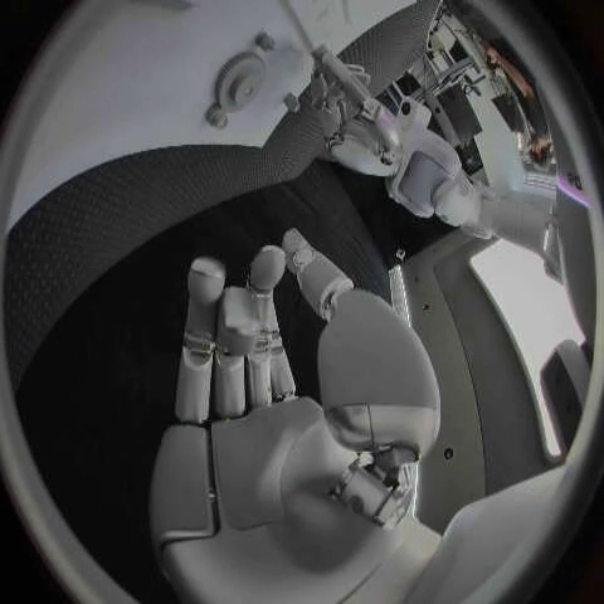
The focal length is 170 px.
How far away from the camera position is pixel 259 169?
0.371 m

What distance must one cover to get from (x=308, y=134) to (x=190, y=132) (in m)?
0.374

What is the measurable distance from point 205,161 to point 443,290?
2783 millimetres

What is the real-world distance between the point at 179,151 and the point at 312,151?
0.553 metres

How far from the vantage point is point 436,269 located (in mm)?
2100

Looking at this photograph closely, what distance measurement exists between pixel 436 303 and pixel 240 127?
2685mm

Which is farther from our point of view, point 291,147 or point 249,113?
point 291,147

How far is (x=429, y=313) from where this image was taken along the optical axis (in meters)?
1.961

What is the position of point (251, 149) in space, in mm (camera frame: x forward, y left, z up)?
(266, 88, 231)

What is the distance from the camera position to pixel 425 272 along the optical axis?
7.414 ft

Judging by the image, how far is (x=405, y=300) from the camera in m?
2.419

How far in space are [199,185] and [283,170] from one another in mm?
358

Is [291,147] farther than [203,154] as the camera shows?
Yes

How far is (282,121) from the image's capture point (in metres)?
0.256

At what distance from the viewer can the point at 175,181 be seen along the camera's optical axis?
176 millimetres

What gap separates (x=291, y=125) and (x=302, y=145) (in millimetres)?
162

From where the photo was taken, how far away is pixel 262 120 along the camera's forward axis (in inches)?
8.32

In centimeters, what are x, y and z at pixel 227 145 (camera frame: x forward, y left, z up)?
(20.5, 10.8, 19.2)

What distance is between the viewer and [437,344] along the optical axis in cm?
171.0

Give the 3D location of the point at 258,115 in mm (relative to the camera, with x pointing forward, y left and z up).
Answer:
(194, 59, 226)

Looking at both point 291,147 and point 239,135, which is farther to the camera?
point 291,147
